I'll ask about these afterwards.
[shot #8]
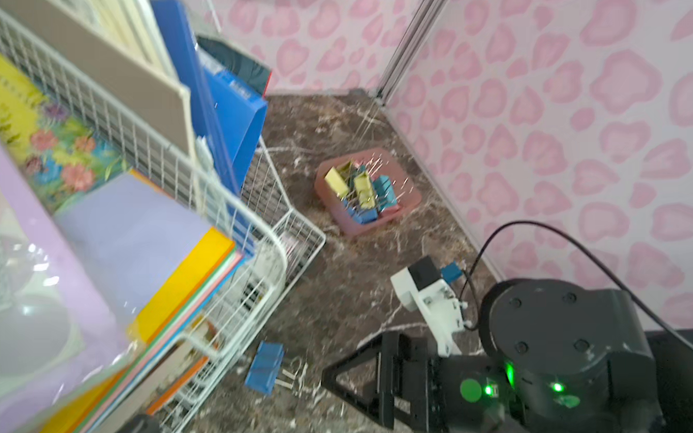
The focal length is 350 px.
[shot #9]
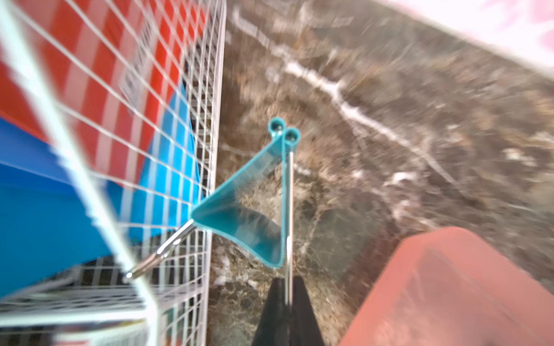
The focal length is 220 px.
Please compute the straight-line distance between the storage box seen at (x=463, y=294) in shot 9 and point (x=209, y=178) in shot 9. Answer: ~0.214 metres
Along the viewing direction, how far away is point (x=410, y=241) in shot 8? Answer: ~0.642 metres
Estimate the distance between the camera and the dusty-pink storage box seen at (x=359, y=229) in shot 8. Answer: ~0.567 metres
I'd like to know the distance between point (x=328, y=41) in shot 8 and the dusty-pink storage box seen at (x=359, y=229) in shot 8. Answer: ~0.382 metres
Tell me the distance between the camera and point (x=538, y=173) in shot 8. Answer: ~0.710 metres
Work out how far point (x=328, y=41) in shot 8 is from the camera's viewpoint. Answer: ~0.712 metres
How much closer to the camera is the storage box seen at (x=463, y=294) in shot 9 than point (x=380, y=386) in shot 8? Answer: 0.101 metres
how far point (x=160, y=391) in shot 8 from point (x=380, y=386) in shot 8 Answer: ~0.157 metres
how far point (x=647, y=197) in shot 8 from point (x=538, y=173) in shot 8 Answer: ~0.166 metres
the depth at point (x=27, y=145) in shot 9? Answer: ~0.089 metres
